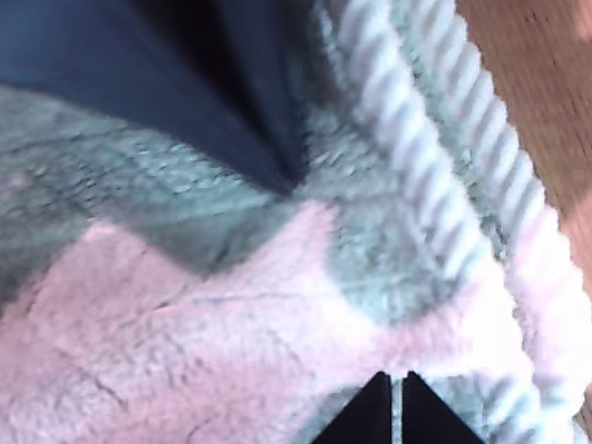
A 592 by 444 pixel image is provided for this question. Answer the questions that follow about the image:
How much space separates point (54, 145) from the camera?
0.150 m

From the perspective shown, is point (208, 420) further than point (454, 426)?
Yes

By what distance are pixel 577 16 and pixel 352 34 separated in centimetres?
7.6

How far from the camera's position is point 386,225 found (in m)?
0.141

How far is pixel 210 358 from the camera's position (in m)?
0.139

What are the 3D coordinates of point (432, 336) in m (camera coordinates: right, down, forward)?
(0.027, 0.023, 0.136)

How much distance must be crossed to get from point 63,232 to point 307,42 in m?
0.062

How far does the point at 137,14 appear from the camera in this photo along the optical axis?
0.098m

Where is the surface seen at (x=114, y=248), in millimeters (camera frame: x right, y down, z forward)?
(-36, 6, 146)

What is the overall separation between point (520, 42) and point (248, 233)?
0.088m

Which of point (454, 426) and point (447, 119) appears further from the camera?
point (447, 119)

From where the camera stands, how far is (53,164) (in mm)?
149

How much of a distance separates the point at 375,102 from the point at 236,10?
0.038m

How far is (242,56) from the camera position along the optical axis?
0.116 meters

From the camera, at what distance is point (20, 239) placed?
0.480 ft

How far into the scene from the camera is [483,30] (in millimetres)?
177

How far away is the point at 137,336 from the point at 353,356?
4.2cm

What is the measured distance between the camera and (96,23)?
0.300ft

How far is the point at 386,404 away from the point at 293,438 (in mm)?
31

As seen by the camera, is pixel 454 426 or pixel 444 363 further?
pixel 444 363

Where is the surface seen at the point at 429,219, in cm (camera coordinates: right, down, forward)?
(2.6, -0.1, 13.7)
